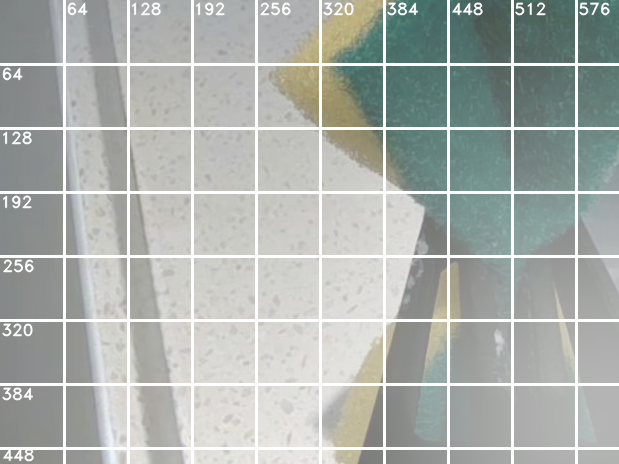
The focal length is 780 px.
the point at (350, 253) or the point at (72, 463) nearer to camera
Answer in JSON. {"result": "point at (72, 463)"}
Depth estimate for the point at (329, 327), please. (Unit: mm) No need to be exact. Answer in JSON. {"result_mm": 338}
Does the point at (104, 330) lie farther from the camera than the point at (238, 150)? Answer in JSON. {"result": false}
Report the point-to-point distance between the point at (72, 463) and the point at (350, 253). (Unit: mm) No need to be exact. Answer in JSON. {"result_mm": 148}
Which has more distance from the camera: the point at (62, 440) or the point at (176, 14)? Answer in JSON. {"result": "point at (176, 14)"}
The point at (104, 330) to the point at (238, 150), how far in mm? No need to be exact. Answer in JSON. {"result_mm": 120}
